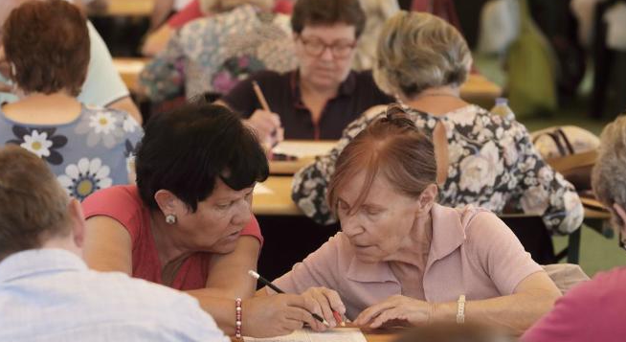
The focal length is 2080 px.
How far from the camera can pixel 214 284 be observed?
455 cm

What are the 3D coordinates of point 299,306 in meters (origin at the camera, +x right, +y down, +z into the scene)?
(-0.03, 0.27, 4.23)

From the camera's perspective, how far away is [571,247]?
7112 millimetres

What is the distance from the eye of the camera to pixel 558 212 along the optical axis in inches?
245

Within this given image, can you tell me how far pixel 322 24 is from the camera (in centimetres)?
761

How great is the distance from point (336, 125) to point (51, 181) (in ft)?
15.3

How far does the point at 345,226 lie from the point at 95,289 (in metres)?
1.57

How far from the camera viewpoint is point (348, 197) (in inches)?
175

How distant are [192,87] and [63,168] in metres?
3.30

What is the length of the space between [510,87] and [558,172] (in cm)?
823

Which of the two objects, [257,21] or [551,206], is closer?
[551,206]

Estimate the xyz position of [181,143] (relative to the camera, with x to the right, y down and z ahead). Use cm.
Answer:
(-27, -6, 430)

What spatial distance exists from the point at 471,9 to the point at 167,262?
1545 centimetres

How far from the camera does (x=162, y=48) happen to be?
9.75 m

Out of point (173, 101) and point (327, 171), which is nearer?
point (327, 171)

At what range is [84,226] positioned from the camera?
332 centimetres

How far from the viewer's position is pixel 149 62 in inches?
363

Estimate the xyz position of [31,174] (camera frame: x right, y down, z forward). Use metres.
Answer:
(-0.42, 0.01, 3.12)

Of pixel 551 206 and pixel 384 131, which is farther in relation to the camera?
pixel 551 206

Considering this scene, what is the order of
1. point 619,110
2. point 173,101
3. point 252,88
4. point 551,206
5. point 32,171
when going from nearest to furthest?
point 32,171, point 551,206, point 252,88, point 173,101, point 619,110

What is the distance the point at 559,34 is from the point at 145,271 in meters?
12.1

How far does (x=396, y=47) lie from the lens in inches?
248

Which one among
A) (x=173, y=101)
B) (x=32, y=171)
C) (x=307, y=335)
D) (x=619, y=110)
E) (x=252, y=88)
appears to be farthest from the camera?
(x=619, y=110)
